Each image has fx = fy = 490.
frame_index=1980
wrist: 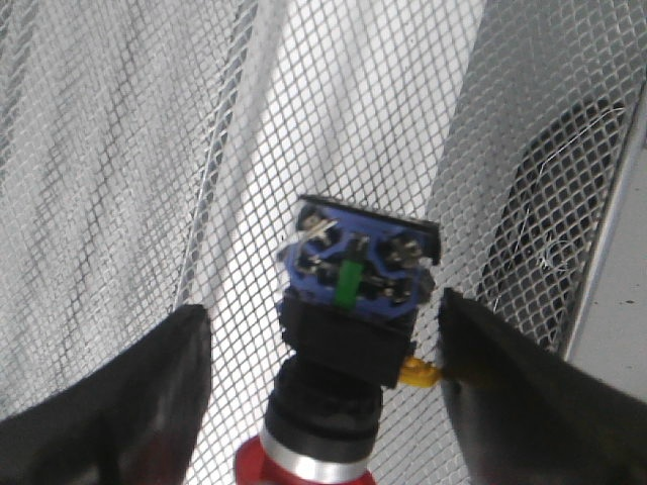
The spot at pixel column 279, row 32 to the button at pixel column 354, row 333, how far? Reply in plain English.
~0.16 m

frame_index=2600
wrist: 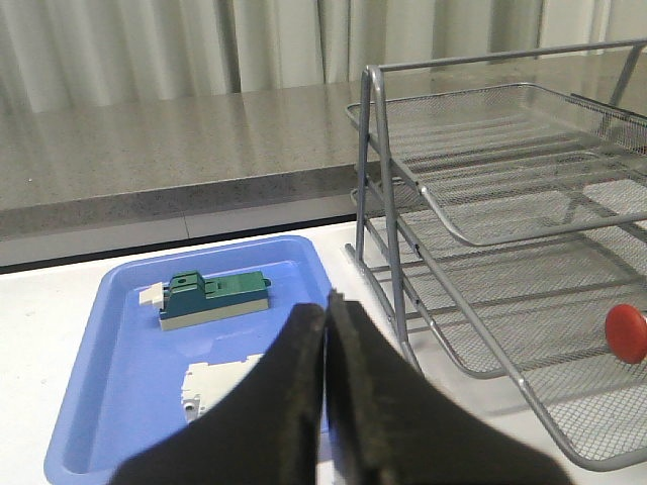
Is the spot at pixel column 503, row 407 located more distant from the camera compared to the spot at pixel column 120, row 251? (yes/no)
No

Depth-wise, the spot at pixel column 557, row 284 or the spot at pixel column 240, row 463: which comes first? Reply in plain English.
The nearer one is the spot at pixel column 240, row 463.

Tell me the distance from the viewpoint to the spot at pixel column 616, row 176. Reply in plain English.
The depth is 0.45 m.

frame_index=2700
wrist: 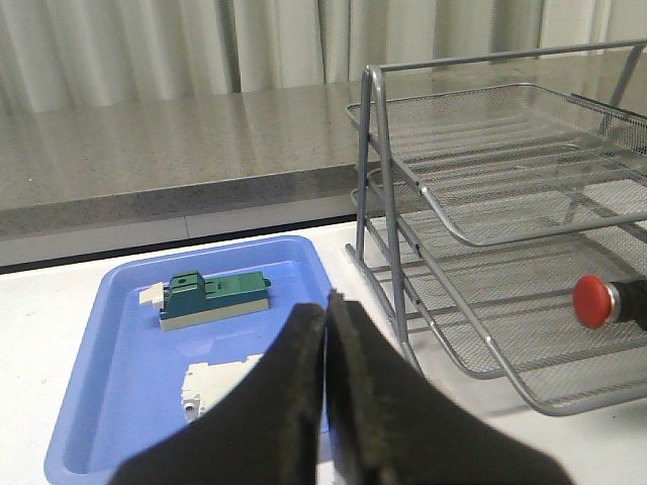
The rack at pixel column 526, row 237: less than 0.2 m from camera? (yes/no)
No

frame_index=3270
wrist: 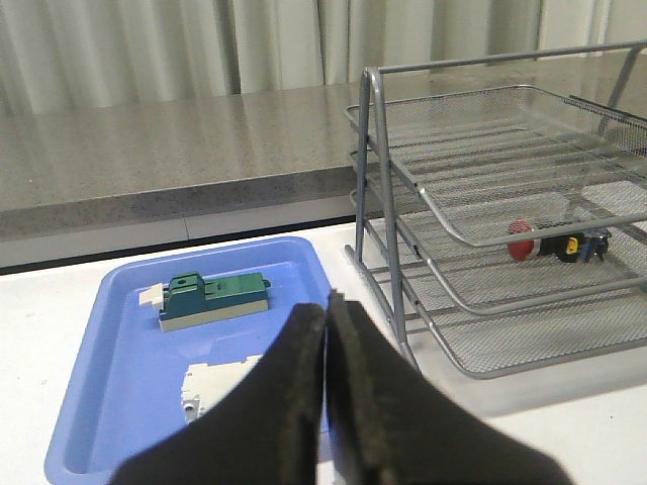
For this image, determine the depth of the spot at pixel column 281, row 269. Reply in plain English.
Roughly 0.65 m from the viewpoint.

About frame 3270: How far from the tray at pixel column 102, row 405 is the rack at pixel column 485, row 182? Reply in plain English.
About 0.41 m apart.

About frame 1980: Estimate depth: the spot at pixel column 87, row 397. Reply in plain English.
Roughly 0.07 m from the viewpoint.

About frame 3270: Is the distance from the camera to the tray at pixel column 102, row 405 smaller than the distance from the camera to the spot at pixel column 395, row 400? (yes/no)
No

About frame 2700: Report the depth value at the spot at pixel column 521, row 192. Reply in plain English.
Somewhere near 0.44 m.

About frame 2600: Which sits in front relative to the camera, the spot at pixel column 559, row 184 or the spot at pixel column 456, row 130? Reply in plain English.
The spot at pixel column 559, row 184 is nearer the lens.

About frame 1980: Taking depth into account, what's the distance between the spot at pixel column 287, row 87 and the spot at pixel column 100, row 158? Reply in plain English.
My estimate is 0.09 m.

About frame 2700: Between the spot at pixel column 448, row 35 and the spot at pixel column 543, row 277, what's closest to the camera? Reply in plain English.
the spot at pixel column 543, row 277

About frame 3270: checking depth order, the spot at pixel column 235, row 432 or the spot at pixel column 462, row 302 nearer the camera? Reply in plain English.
The spot at pixel column 235, row 432, it seems.

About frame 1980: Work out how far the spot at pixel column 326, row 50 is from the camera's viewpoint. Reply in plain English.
Close to 0.23 m.

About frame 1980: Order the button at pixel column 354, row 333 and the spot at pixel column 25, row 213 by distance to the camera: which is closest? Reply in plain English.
The button at pixel column 354, row 333 is in front.

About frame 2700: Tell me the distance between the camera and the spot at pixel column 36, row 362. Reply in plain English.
Close to 0.52 m.

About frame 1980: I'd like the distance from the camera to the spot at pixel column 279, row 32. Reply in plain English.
Depth: 0.23 m.

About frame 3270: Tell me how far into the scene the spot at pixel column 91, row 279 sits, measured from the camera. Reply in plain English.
Roughly 0.67 m.

